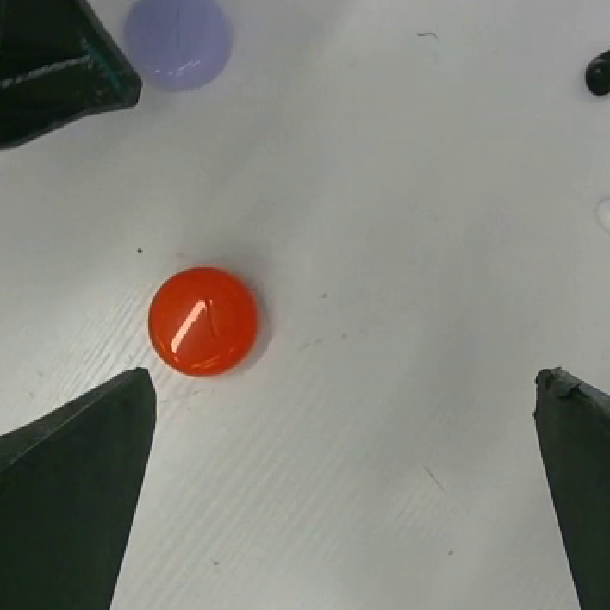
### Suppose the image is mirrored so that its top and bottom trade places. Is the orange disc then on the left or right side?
Left.

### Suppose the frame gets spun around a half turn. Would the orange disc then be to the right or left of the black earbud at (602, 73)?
Right.

